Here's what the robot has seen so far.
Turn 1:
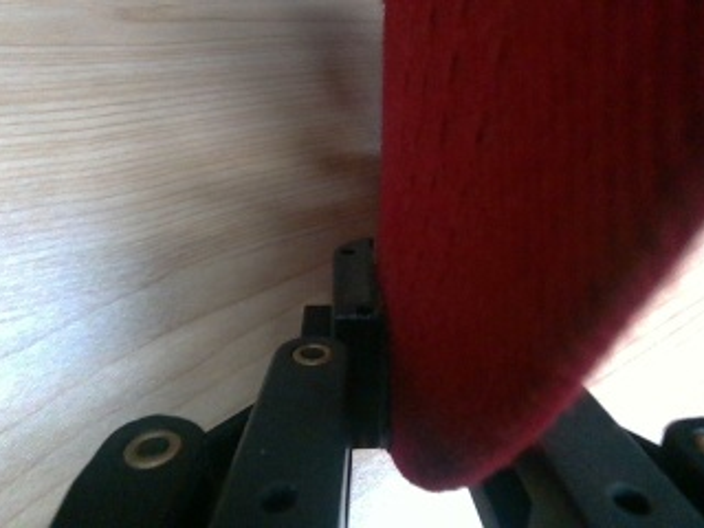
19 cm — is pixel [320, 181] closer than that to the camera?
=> Yes.
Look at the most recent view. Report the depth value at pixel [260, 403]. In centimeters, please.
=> 6.5 cm.
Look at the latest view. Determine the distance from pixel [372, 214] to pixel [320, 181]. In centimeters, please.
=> 1.9 cm.
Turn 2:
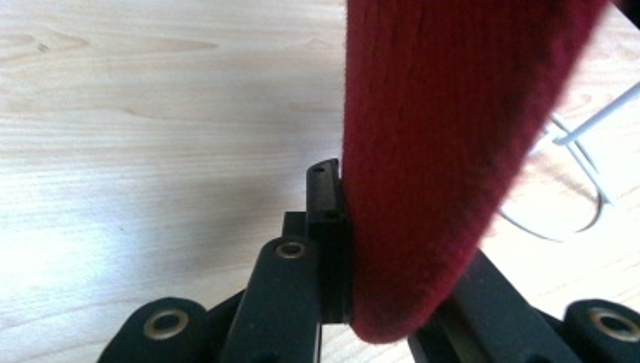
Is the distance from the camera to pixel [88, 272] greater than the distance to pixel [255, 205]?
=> No.
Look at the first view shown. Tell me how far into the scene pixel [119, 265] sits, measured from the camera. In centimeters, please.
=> 11.5 cm.
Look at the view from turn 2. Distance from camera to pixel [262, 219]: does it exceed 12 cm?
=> Yes.
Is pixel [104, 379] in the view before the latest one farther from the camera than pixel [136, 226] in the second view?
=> No.
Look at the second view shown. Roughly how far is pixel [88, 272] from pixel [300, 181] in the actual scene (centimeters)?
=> 10.3 cm.
